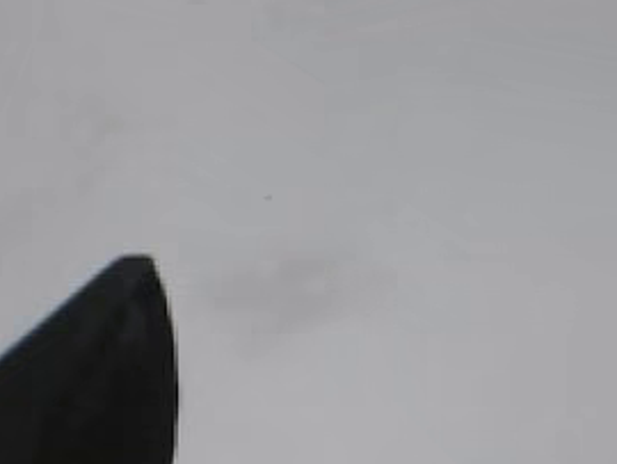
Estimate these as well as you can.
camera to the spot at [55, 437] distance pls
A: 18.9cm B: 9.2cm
B

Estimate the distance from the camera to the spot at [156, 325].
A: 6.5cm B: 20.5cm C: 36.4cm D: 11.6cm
D

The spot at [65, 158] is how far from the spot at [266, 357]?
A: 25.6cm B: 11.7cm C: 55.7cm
B

